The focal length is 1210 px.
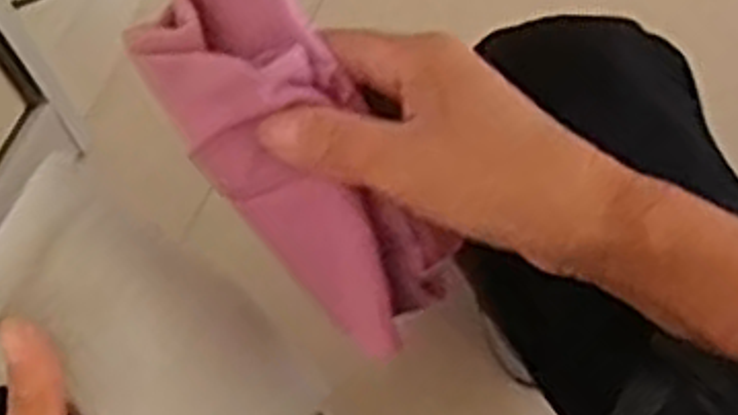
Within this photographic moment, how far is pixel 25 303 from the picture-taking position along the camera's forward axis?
0.427 metres

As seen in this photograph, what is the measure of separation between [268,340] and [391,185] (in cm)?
10.7

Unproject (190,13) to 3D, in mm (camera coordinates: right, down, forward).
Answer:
(-62, -68, 421)

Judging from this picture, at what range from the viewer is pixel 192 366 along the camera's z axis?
44.3 centimetres

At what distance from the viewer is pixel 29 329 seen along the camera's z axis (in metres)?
0.427

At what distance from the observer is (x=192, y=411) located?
1.437 feet

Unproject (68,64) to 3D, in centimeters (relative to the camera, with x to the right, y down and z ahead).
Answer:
(-22.7, -10.8, 91.2)

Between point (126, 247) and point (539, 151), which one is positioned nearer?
point (539, 151)

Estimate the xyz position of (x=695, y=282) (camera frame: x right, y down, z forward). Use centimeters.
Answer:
(10.4, 2.4, 38.9)

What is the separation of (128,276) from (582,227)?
16.6cm

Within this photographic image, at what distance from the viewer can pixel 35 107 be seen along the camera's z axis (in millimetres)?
840

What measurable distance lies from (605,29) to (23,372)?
0.938 feet

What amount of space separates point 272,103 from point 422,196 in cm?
6.0

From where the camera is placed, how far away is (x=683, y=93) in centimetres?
53.3

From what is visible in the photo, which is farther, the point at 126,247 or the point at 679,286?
the point at 126,247

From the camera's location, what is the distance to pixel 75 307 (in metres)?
0.430

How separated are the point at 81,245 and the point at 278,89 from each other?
95mm

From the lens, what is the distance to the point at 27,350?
42.6 centimetres

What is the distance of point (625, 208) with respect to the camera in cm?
39.0
